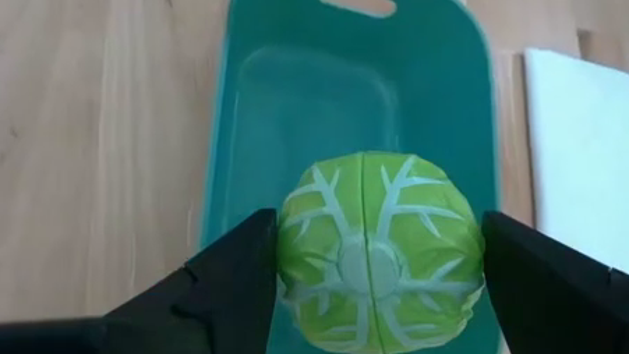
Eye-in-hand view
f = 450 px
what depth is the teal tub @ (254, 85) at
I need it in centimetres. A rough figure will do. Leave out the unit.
20

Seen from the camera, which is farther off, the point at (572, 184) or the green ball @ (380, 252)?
point at (572, 184)

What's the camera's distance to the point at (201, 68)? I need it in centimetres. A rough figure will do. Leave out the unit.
19

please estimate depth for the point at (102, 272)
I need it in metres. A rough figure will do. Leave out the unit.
0.17

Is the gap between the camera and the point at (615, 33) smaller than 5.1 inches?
no

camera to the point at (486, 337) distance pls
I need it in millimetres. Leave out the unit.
154

